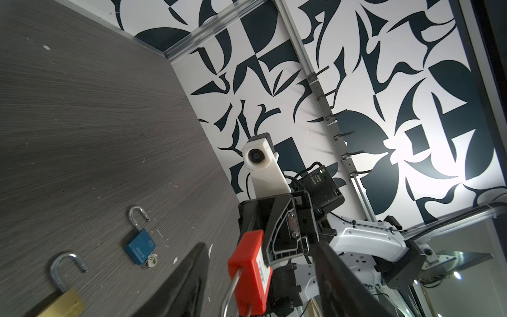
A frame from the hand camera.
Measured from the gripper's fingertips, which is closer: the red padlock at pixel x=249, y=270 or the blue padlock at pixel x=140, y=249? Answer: the red padlock
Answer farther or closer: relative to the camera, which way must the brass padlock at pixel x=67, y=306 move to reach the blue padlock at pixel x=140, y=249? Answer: farther
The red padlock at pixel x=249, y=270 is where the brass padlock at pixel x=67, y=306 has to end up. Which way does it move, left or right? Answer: right
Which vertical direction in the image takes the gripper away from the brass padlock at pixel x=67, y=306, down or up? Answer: up
